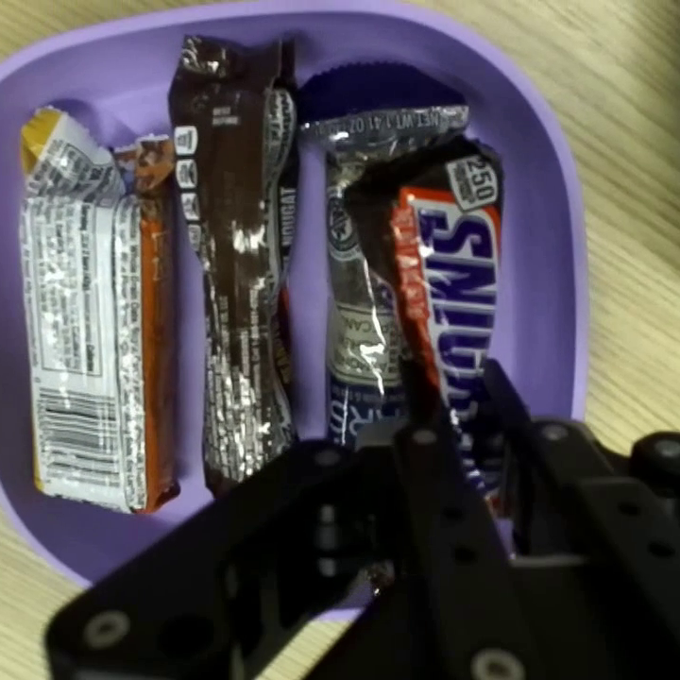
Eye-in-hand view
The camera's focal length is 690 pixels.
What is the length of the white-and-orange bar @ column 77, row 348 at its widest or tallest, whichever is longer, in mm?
113 millimeters, roughly.

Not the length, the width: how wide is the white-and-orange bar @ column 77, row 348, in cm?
About 4.2 centimeters, judging by the image.

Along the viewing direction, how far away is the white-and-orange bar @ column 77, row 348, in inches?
About 7.9 inches.

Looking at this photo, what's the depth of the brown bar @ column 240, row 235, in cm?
18.3 centimeters from the camera.

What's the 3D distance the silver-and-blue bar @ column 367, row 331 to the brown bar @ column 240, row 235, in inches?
Roughly 1.7 inches in a straight line.

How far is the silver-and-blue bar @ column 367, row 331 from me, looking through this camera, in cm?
It's about 19.4 centimeters away.

